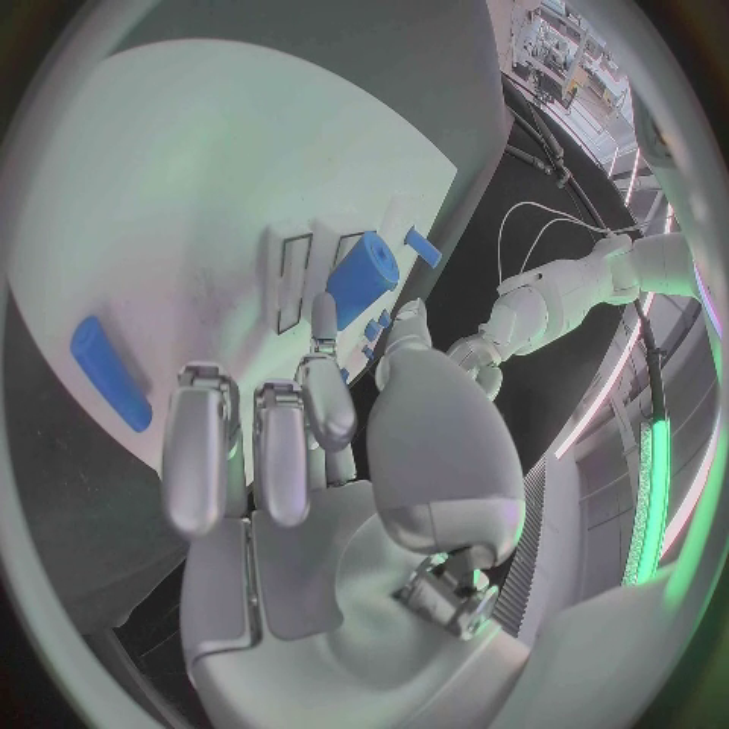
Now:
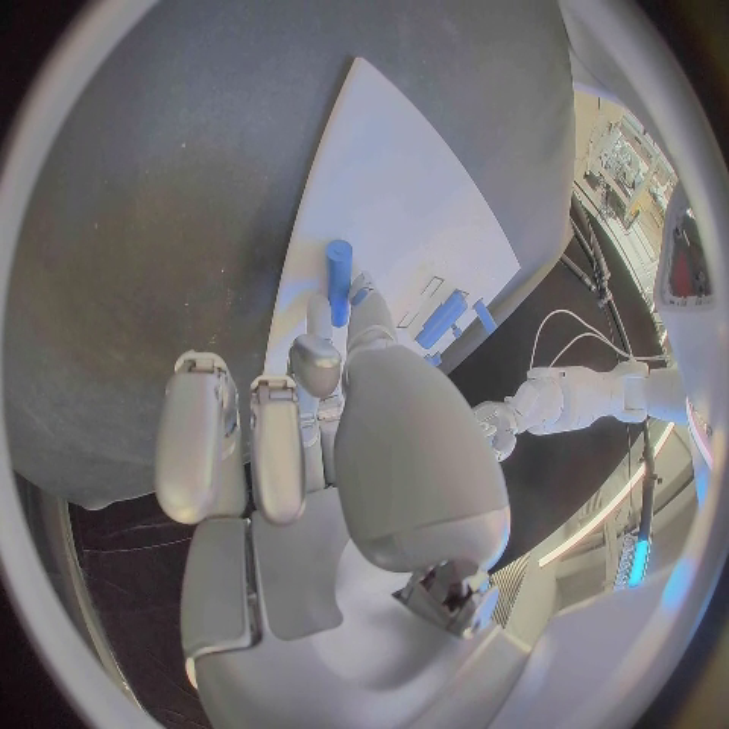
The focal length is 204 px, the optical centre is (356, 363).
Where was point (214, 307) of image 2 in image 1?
[59, 459]
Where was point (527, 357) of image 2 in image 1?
[494, 270]
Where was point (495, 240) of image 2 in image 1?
[399, 139]
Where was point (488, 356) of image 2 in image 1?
[452, 280]
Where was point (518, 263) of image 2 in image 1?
[453, 164]
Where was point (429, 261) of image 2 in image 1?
[276, 222]
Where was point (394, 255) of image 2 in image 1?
[196, 259]
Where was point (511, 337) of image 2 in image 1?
[471, 252]
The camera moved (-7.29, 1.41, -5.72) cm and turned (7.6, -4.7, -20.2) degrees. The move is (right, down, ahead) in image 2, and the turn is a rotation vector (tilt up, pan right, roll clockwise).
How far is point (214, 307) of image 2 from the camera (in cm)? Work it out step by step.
Same point in image 1: (59, 459)
Lens distortion: too large to triangulate
Depth ≈ 9.5 cm
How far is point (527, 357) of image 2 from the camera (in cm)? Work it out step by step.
Same point in image 1: (494, 270)
Lens distortion: too large to triangulate
Depth ≈ 58.6 cm
